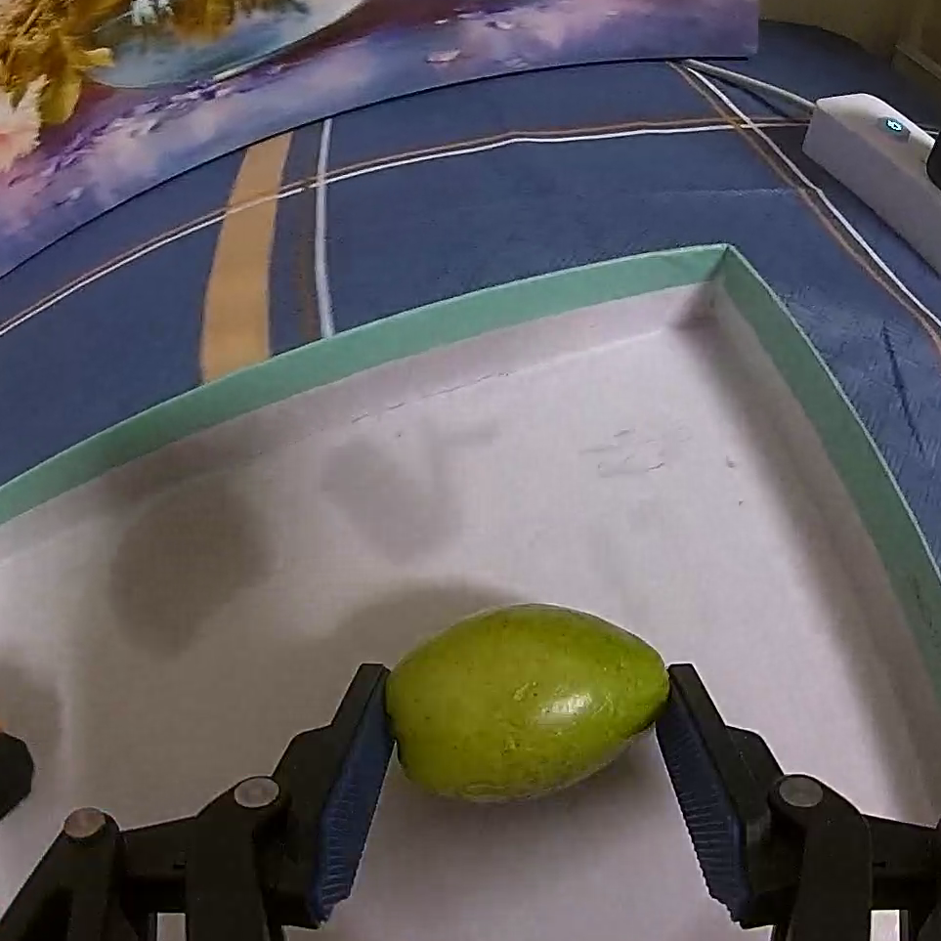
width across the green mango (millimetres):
34
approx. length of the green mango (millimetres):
51
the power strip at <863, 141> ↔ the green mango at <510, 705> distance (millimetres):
256
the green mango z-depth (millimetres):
97
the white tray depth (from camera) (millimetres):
159
